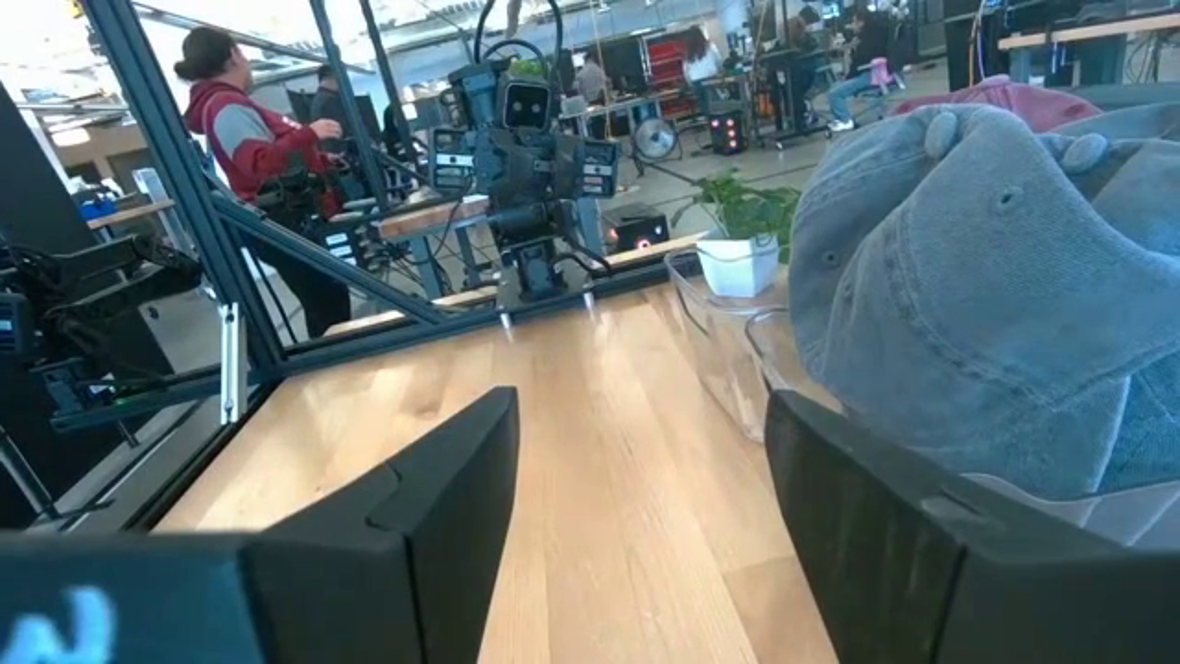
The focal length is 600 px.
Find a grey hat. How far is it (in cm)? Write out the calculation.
Location: (985, 242)
Edges: (984, 107), (984, 473)
Apparent size = 473 - 107 = 366 px
Real size: about 12.7 cm
Depth = focal length * real size / apparent size = 600 * 12.7 / 366 = 20.8 cm
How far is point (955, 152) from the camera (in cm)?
20.4
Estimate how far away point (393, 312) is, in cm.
85.0
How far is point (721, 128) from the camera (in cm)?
426.3
